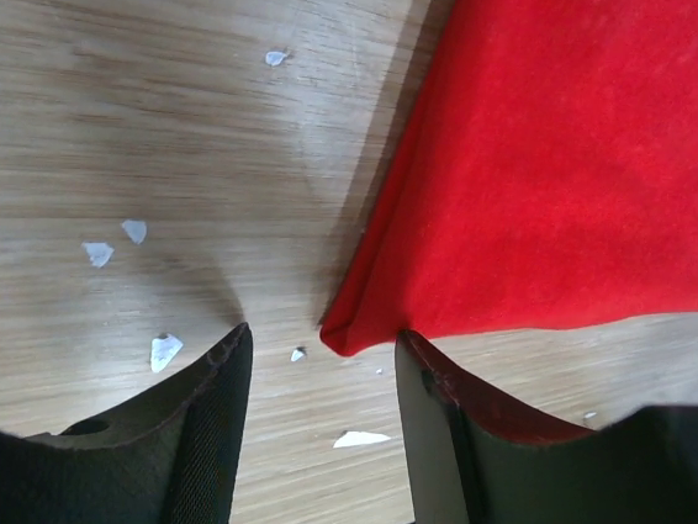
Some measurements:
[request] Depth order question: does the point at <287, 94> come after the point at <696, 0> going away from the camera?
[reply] no
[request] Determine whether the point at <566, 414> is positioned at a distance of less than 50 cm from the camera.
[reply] yes
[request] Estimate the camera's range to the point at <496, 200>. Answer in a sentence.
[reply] Its depth is about 15 cm.
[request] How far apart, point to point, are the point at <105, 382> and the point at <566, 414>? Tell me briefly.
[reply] roughly 32 cm
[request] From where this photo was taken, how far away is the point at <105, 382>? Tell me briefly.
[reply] 14 cm or so.
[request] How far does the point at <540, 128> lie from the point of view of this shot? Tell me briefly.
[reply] 14 cm or so.
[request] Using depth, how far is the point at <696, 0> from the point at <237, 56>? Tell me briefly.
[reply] 12 cm or so.
